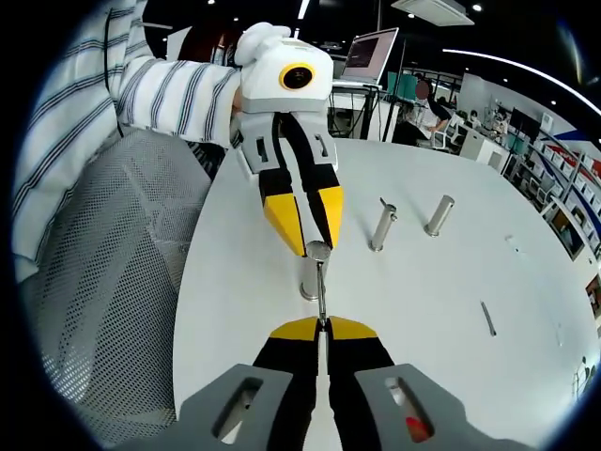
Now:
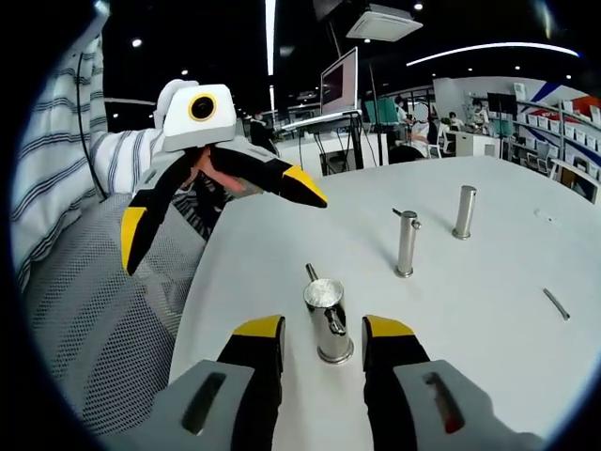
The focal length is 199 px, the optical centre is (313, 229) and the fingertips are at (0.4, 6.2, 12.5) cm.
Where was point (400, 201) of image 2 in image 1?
[389, 184]
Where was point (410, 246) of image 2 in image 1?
[385, 230]
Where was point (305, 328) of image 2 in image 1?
[293, 269]
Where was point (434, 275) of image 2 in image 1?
[397, 257]
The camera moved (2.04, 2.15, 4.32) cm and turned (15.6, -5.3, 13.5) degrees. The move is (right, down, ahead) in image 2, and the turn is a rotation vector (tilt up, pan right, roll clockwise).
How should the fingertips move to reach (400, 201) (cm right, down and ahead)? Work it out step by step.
Same point in image 1: (389, 184)
Lens distortion: too large to triangulate
Depth by eye ≈ 31.8 cm
Right of the camera ≈ 14.9 cm
Down from the camera ≈ -4.8 cm
Offset = (right, down, depth) - fingertips = (14.9, -4.8, 31.8) - (0.4, 6.2, 12.5) = (14.5, -11.0, 19.3) cm
Is that point where the fingertips would close? no
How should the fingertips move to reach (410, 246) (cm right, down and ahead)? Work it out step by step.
Same point in image 1: (385, 230)
Lens distortion: too large to triangulate
Depth by eye ≈ 15.3 cm
Right of the camera ≈ 8.2 cm
Down from the camera ≈ 1.4 cm
Offset = (right, down, depth) - fingertips = (8.2, 1.4, 15.3) - (0.4, 6.2, 12.5) = (7.8, -4.8, 2.8) cm
Is that point where the fingertips would close? no
